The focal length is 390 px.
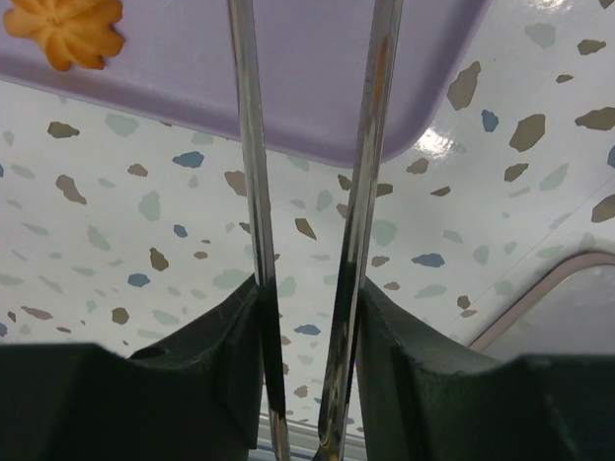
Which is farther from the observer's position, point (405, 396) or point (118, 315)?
point (118, 315)

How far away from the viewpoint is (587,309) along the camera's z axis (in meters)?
0.254

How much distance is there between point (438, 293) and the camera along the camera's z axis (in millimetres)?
252

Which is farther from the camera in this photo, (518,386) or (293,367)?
(293,367)

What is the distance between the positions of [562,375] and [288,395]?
13.40 inches

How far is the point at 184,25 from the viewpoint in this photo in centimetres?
15.6

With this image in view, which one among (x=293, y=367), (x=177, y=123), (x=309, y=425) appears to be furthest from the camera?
(x=309, y=425)

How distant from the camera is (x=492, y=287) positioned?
246 millimetres

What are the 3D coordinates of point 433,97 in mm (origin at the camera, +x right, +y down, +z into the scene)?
(54, -57, 165)

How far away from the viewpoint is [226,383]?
0.073 m

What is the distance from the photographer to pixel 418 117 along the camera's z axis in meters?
0.173

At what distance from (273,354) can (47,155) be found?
6.46 inches

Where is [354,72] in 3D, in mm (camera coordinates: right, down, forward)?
(20, -67, 164)

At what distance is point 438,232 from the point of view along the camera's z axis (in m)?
0.219

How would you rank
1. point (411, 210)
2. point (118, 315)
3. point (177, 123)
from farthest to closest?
1. point (118, 315)
2. point (411, 210)
3. point (177, 123)

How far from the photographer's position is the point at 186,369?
55 mm

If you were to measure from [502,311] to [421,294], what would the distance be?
0.198 feet

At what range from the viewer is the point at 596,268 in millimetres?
230

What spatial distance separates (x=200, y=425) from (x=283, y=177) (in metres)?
0.152

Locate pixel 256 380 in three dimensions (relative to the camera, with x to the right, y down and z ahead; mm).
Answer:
(-15, 43, 112)

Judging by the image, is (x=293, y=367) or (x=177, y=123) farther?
(x=293, y=367)

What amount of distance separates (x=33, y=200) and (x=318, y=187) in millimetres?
161

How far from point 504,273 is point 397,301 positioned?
69 millimetres
